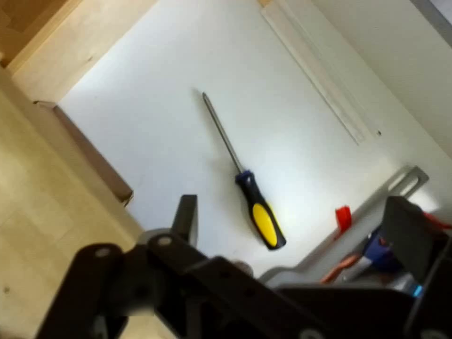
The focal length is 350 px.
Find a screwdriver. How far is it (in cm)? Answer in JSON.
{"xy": [263, 219], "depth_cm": 38.9}
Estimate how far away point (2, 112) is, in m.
0.23
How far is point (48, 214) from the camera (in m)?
0.23
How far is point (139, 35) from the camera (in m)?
0.40
